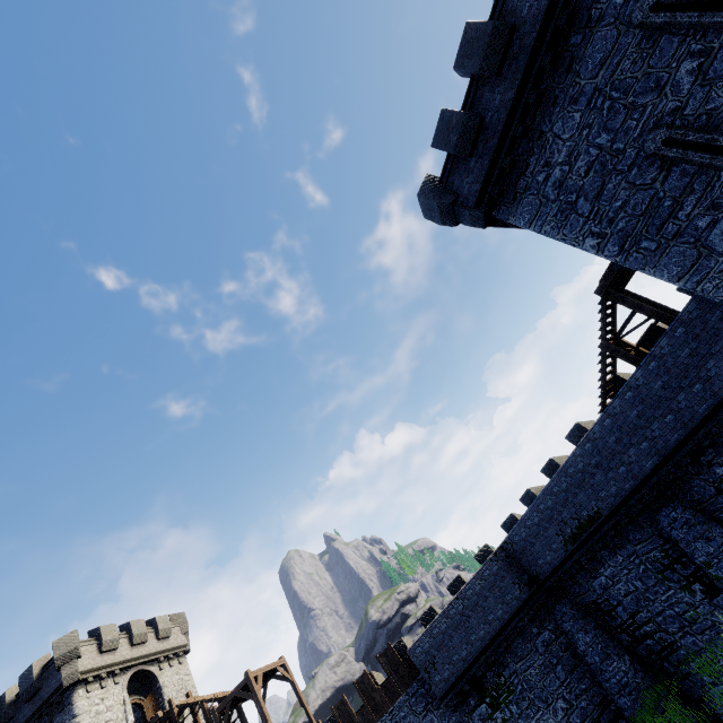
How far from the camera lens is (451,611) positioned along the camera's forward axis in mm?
20828

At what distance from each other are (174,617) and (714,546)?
134 feet

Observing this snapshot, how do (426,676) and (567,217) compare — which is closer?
(567,217)

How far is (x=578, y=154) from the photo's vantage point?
11820 millimetres

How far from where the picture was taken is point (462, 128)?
13633mm

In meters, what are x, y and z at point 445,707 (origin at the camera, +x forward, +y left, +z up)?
(19.50, -4.54, -18.68)

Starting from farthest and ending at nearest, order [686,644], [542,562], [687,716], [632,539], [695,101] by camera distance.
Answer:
[542,562] → [632,539] → [686,644] → [687,716] → [695,101]

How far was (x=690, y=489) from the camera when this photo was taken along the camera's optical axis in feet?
46.9

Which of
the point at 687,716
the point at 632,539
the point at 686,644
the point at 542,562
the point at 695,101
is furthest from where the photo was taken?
the point at 542,562

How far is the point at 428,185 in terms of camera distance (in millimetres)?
15680

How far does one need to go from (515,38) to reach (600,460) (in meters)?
16.7

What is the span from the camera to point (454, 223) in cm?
1567

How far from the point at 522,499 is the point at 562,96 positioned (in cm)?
2237

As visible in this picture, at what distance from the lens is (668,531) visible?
47.8 feet

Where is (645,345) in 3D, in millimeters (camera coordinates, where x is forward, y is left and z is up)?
(17516, -13766, 794)

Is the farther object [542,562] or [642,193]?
[542,562]

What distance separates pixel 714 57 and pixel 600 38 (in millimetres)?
3105

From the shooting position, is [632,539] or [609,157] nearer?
[609,157]

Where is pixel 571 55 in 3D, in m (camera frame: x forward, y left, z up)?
(11.29, -6.54, 9.54)

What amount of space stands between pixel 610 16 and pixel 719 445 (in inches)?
577

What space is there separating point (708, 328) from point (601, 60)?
371 inches

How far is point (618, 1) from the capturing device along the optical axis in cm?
1036

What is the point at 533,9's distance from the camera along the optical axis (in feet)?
37.9
